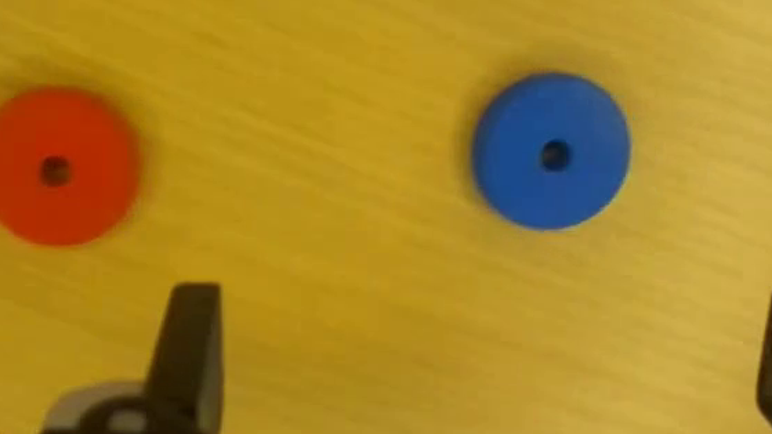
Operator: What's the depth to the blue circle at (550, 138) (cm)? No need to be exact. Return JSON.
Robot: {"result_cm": 24}
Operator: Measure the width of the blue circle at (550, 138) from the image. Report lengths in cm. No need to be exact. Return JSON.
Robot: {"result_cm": 4}
